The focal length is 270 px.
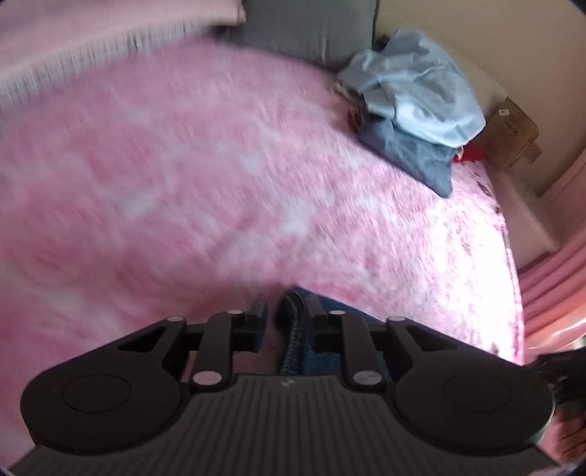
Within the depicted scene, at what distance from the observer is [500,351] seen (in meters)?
0.257

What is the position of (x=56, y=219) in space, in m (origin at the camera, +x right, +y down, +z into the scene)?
(-0.200, -0.014, 0.173)

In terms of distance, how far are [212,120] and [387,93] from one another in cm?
34.4

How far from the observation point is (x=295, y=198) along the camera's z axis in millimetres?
284

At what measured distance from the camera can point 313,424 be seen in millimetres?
46

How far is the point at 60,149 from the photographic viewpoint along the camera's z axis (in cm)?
20.8

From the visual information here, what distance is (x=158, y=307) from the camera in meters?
0.175

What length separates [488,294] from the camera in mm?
312

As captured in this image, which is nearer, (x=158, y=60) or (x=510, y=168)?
(x=158, y=60)

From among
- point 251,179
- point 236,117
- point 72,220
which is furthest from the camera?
point 236,117

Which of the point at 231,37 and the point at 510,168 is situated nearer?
the point at 231,37

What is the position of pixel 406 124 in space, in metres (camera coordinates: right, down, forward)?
(0.204, -0.193, 0.420)

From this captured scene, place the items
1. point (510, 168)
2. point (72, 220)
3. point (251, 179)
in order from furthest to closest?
point (510, 168)
point (251, 179)
point (72, 220)

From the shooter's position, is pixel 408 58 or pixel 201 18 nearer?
pixel 201 18

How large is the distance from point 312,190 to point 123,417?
0.282 meters

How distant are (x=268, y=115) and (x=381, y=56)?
1.360 ft

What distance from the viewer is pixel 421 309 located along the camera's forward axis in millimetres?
253

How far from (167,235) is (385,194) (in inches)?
10.72

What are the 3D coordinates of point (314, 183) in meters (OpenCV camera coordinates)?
(0.029, -0.060, 0.311)

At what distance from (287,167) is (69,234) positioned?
0.781ft

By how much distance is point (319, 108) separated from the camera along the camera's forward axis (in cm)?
44.1

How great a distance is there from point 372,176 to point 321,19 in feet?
1.600

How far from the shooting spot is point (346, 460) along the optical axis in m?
0.036
